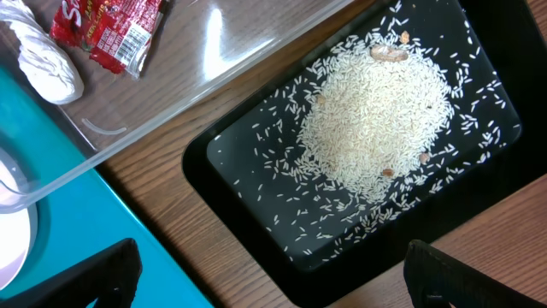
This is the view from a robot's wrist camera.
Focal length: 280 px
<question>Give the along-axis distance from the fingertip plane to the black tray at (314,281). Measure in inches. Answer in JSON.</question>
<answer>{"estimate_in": 5}</answer>
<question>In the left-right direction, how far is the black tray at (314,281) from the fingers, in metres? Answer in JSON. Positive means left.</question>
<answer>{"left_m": -0.04}</answer>
